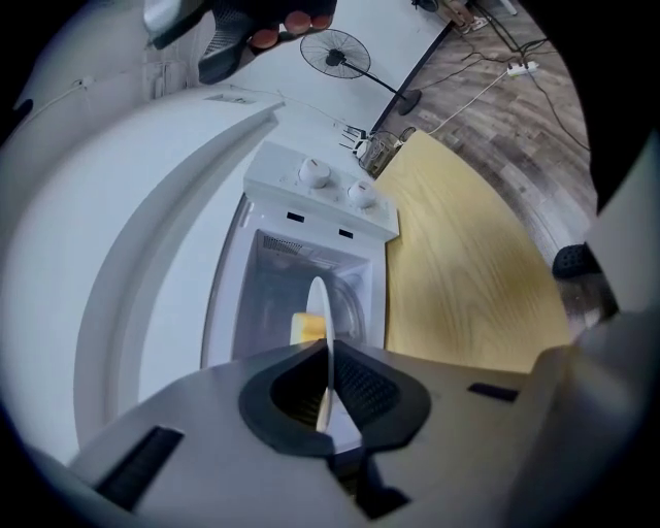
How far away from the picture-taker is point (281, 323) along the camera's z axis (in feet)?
1.312

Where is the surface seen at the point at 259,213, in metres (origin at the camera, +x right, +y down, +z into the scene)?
(-0.090, -0.063, 0.185)

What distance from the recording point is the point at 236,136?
0.910 metres

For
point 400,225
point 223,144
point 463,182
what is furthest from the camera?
point 223,144

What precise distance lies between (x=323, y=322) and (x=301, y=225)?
13.3cm

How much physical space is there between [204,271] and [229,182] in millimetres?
618

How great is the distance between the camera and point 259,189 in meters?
0.169

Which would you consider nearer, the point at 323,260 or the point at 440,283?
the point at 440,283

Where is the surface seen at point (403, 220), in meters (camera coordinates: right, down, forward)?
(0.135, -0.079, 0.264)

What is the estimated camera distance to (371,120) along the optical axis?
72.88 inches

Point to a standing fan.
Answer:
(335, 52)

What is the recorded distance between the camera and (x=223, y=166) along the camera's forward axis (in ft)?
2.571

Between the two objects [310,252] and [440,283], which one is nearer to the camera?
[440,283]

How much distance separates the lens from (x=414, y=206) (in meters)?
0.247

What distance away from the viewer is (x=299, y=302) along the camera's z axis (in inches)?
17.10

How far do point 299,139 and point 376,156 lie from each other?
80.7cm

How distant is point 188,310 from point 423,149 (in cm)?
73.5

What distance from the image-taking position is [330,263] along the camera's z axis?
27.9 centimetres

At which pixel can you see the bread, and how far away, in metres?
[305,328], 0.125 metres

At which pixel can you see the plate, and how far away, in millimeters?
(327, 341), 107 millimeters
